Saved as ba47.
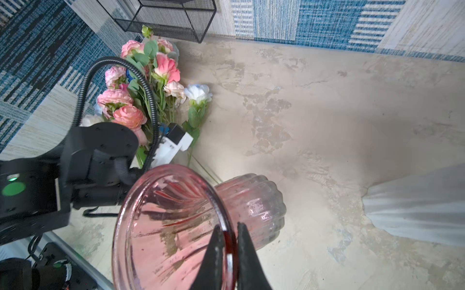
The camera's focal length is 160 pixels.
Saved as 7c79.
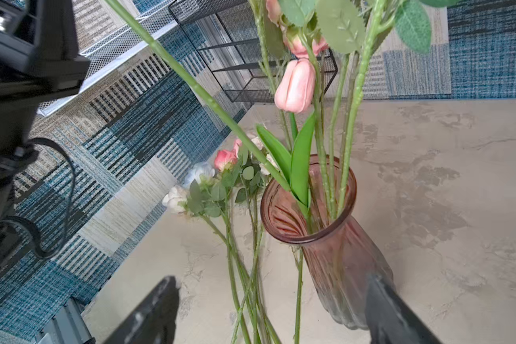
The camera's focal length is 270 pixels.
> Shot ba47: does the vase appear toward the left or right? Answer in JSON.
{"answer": "left"}
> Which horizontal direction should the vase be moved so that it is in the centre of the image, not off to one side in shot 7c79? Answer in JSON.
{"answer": "left"}
